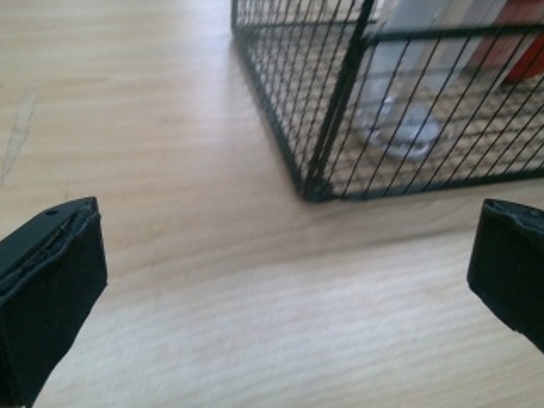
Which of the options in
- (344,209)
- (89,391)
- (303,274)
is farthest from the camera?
(344,209)

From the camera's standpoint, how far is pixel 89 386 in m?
0.140

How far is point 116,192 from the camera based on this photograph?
7.81 inches

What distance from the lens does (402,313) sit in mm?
179

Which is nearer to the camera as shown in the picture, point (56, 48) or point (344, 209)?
point (344, 209)

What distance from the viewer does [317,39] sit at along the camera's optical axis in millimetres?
330

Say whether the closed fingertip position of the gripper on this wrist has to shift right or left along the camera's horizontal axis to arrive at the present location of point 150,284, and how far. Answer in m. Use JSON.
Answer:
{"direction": "left", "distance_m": 0.060}

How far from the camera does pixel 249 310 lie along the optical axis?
0.555 ft

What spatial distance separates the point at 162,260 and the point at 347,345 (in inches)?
3.73

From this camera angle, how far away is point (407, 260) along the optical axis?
19.7 cm

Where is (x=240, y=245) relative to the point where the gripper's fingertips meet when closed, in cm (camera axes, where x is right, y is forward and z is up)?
(-1.9, 7.7, -1.9)

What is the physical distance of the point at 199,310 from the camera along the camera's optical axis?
6.52 inches

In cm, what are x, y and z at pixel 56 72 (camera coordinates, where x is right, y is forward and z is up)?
(-15.9, 26.1, 9.7)

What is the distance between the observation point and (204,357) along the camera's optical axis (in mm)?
153

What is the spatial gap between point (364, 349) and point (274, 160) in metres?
0.117

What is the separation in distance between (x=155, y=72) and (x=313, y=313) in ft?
0.693

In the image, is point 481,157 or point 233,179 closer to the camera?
point 233,179

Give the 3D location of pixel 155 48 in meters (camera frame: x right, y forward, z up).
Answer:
(-0.095, 0.295, 0.127)

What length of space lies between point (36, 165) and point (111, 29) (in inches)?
6.40

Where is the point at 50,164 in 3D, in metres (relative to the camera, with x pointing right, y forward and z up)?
(-0.129, 0.205, 0.023)

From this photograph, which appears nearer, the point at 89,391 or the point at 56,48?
the point at 89,391

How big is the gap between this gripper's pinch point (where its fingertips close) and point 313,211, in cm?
9.9

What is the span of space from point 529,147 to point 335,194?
15.6 cm

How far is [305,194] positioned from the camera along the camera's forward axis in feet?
0.669

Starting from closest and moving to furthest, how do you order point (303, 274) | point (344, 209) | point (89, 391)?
point (89, 391) < point (303, 274) < point (344, 209)

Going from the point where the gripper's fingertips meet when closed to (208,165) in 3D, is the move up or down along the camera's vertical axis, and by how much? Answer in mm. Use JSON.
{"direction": "up", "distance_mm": 25}

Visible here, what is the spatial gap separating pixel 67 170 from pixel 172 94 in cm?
9.3
